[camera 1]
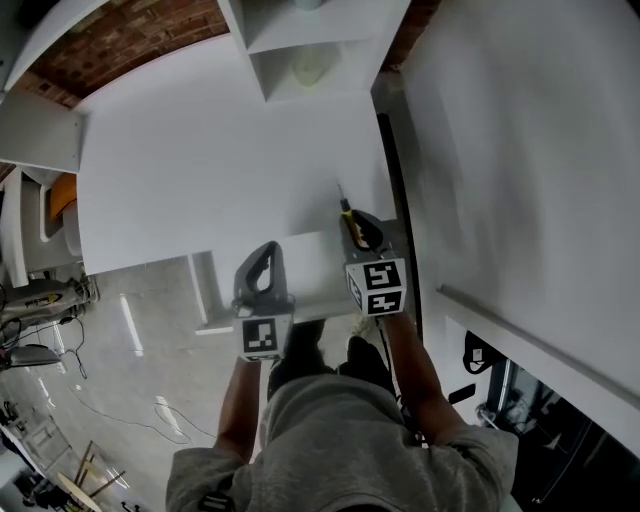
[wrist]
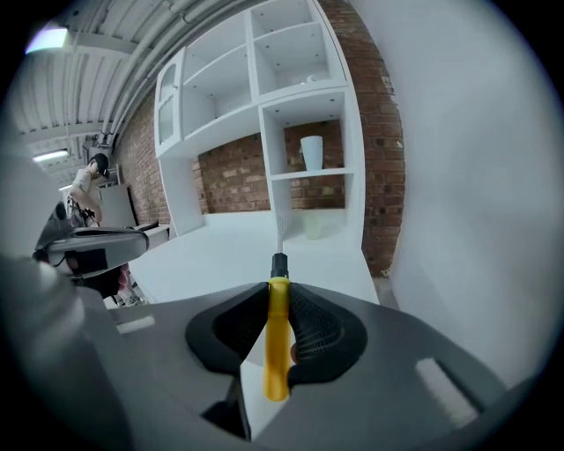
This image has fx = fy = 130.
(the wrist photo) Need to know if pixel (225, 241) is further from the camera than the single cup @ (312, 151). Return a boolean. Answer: true
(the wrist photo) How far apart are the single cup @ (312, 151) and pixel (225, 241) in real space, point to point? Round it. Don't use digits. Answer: fifty-two centimetres
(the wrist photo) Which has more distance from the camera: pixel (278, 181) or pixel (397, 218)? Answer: pixel (397, 218)
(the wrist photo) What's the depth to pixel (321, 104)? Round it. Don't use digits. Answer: thirty-five centimetres
